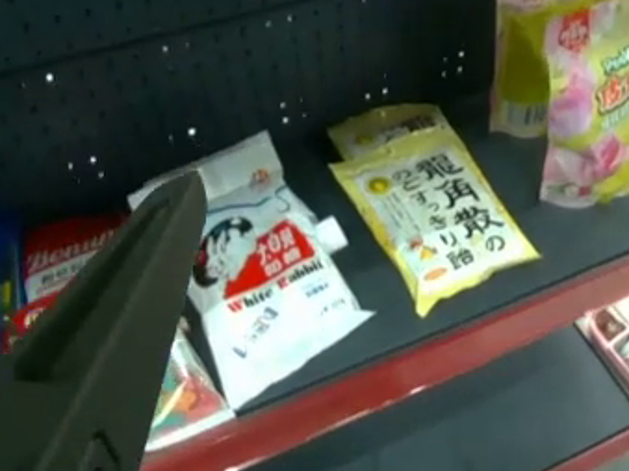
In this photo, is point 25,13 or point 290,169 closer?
point 25,13

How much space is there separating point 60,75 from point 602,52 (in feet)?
1.543

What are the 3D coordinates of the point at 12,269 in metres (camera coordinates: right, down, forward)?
(-0.273, 0.031, 0.597)

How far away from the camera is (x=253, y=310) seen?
1.707 ft

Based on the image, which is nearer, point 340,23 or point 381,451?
point 340,23

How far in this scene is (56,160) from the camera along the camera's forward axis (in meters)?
0.613

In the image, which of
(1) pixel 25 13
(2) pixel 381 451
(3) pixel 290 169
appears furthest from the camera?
(2) pixel 381 451

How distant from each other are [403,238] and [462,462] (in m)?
0.431

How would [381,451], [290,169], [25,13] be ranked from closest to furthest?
[25,13] < [290,169] < [381,451]

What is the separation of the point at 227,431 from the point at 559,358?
60.6cm

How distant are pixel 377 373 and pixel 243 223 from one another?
0.178 metres

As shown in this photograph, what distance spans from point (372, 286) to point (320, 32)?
0.259 metres

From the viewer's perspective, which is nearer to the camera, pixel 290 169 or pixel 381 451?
pixel 290 169

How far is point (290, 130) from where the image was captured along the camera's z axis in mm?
682

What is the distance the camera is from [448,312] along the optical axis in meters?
0.531

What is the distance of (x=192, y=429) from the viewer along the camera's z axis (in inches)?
19.26

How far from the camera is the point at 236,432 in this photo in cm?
49.6

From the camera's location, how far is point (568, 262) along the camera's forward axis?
0.554 m

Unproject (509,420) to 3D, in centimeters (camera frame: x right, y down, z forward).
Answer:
(28.1, 26.8, 85.8)

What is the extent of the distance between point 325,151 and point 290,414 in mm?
294

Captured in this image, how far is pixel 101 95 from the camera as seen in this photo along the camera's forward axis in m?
0.581

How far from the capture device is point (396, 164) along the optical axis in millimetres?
617

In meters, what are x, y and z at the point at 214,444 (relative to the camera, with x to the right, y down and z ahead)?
(-0.076, 0.163, 0.492)
